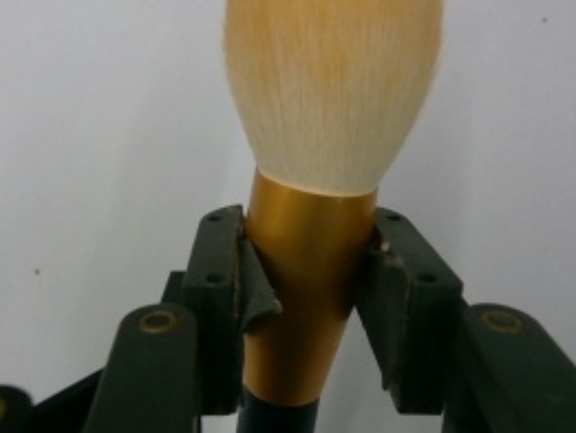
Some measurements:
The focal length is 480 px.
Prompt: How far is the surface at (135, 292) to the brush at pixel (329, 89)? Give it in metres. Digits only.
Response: 0.151

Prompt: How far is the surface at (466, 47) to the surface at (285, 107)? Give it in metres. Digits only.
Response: 0.169

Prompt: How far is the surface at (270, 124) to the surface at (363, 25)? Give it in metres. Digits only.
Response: 0.019

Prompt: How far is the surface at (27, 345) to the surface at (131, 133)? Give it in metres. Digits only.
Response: 0.100

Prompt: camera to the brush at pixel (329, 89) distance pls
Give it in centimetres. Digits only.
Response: 6.7

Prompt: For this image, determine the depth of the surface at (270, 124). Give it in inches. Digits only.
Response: 2.8

